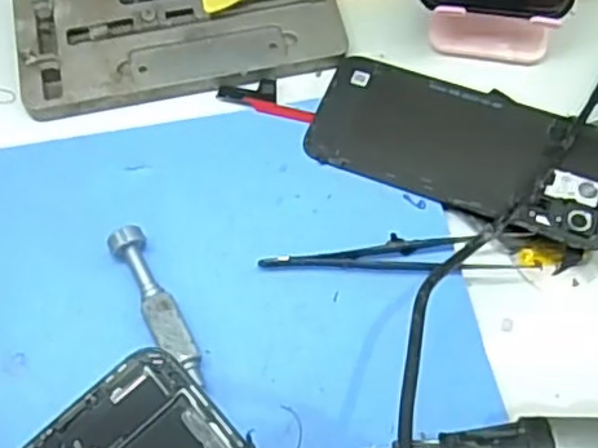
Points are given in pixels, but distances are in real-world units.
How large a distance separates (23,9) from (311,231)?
0.213 m

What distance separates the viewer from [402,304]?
351mm

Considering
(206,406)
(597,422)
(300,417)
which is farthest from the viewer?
(300,417)

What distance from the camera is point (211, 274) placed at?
1.178 feet

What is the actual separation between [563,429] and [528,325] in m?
0.150

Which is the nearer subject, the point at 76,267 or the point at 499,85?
the point at 76,267

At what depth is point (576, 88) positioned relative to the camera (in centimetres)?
40.8

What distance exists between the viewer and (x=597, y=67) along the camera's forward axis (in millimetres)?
418

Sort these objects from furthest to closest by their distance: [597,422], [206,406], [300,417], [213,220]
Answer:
[213,220], [300,417], [206,406], [597,422]

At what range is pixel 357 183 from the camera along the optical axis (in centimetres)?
38.2

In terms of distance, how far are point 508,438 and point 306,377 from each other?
0.439 feet

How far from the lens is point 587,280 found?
1.217ft

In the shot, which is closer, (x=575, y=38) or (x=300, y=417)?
(x=300, y=417)

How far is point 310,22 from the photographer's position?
0.421m

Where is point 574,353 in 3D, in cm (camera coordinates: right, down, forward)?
(13.1, 6.2, 35.9)

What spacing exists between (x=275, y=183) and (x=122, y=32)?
0.126m

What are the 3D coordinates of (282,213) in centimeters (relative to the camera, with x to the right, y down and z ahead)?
(-0.9, -0.5, 37.5)

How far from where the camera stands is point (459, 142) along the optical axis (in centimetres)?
39.2

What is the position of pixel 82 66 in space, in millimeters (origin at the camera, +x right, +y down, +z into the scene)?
(-119, -86, 405)

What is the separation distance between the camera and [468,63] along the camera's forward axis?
16.61 inches

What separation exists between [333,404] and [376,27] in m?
0.220

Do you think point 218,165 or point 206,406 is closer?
point 206,406

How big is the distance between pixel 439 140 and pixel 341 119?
0.052 metres
